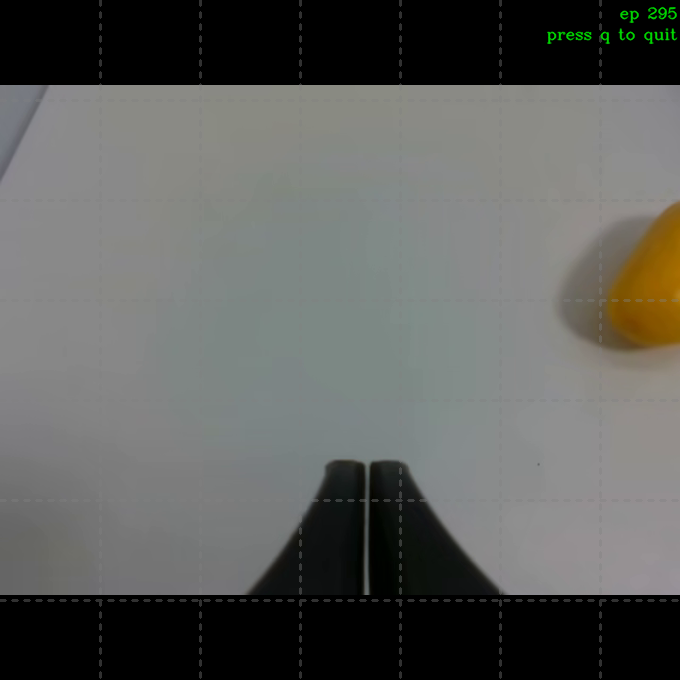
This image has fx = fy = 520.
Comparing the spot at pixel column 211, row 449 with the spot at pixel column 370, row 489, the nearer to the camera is the spot at pixel column 370, row 489.
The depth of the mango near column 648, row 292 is 333 millimeters.
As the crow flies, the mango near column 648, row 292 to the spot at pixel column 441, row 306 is 129 millimeters.
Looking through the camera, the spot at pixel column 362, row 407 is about 346 millimeters away.
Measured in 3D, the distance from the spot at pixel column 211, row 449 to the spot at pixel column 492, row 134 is 326 millimeters.
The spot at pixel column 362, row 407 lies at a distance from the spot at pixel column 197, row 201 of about 207 millimeters.
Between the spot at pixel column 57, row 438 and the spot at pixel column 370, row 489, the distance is 322 millimeters.
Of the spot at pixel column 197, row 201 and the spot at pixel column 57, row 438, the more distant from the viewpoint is the spot at pixel column 197, row 201.
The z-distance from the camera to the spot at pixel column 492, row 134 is 431 millimeters.
